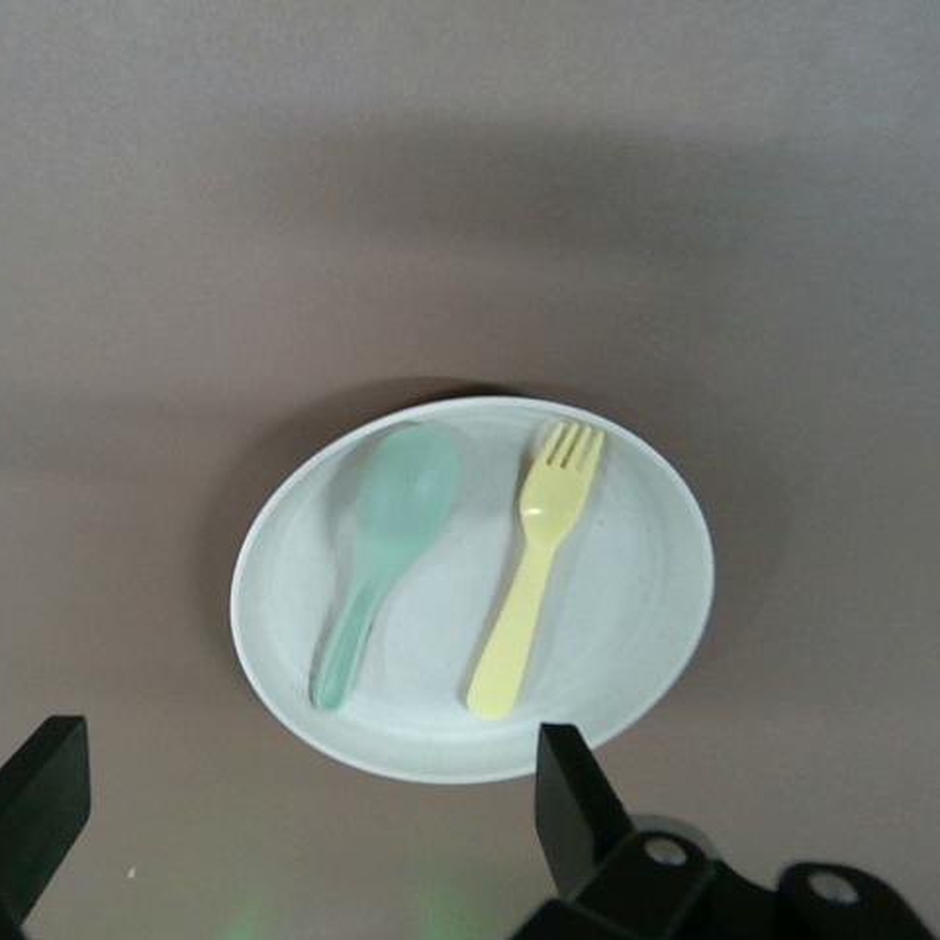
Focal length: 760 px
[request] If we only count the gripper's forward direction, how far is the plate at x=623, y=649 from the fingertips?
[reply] Roughly 17.9cm.
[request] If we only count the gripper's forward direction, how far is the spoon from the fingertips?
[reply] Roughly 13.7cm.
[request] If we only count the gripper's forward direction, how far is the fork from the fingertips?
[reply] Roughly 15.7cm.
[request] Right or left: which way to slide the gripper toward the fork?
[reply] Right, judging by the image.
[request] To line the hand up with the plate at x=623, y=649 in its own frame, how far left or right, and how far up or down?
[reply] Move 12.9cm to the right and 3.1cm down.
